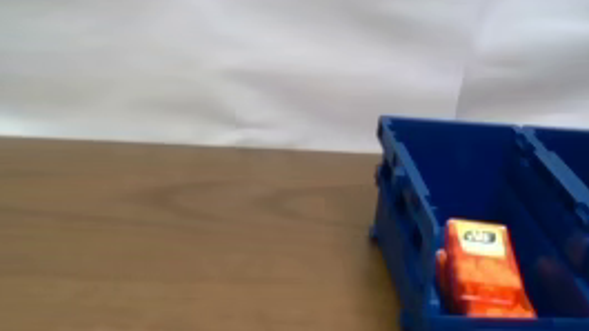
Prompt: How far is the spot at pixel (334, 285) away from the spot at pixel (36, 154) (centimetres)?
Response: About 28.1 centimeters

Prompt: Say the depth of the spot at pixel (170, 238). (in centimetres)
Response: About 48.1 centimeters

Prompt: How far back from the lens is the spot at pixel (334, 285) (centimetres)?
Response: About 44.9 centimeters

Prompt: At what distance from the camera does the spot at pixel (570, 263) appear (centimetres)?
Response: About 40.1 centimeters

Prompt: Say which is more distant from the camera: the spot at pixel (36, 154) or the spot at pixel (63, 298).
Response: The spot at pixel (36, 154)

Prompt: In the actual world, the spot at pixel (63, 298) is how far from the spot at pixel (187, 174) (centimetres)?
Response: About 18.6 centimeters

